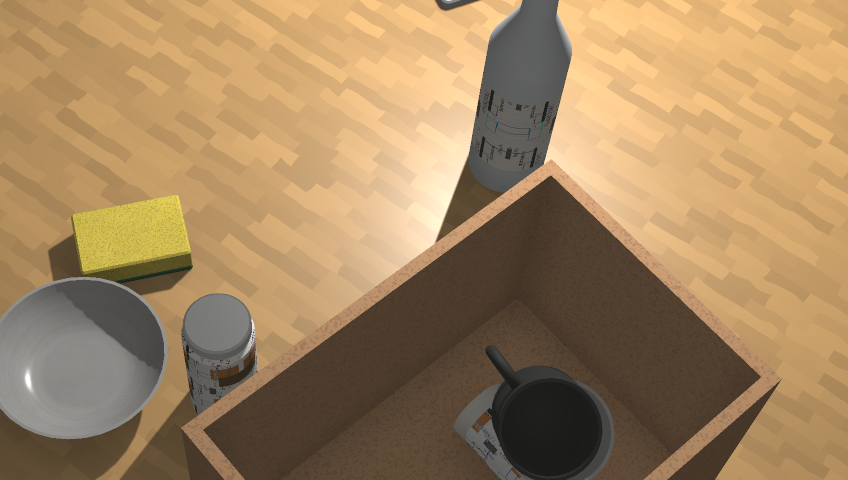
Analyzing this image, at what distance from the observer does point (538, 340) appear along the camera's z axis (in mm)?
1387

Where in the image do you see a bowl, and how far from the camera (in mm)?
(79, 357), 1343 mm

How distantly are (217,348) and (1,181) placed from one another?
14.55 inches

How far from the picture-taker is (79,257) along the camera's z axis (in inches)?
53.65

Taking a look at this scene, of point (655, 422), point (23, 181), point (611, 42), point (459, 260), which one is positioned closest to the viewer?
point (459, 260)

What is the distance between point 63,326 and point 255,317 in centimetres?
17.5

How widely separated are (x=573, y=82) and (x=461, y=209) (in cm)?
20.1

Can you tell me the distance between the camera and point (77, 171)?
1447 millimetres

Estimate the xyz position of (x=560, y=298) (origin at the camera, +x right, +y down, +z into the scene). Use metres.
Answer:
(0.124, 0.053, 1.337)

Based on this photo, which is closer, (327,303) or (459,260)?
(459,260)

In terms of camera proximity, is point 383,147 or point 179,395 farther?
point 383,147

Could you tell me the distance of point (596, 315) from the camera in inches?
51.18

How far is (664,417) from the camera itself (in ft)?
4.29

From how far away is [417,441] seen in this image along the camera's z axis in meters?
1.33

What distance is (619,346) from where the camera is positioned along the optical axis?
51.15 inches

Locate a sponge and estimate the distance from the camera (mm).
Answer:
(132, 240), 1375 mm

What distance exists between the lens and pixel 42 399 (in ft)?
4.33

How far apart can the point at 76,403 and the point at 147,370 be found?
2.71 inches

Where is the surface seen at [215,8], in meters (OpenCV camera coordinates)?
(-0.221, -0.245, 1.561)
